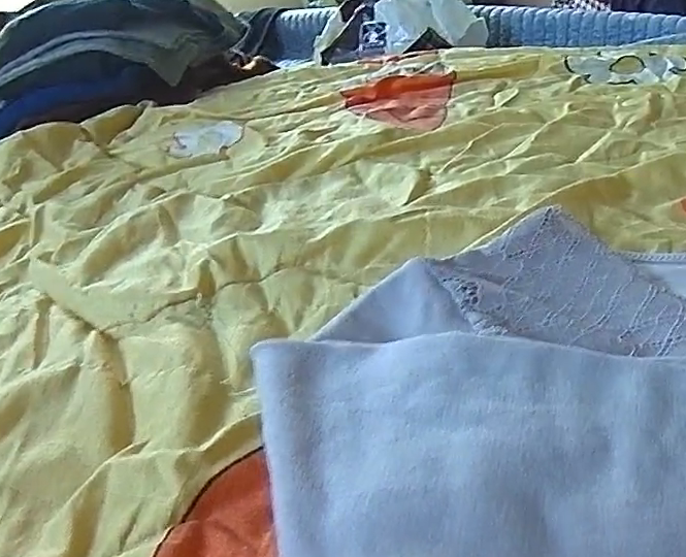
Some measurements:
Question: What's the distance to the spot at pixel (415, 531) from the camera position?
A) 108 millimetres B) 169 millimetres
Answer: B

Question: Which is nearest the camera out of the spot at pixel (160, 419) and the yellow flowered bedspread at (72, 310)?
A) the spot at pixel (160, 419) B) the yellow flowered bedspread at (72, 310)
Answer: A

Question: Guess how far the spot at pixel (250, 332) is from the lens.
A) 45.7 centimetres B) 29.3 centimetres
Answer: B

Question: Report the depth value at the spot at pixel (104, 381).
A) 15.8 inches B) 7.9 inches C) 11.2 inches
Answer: C

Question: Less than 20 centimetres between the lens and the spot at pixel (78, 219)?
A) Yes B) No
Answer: B

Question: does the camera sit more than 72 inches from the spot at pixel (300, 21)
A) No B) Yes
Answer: A

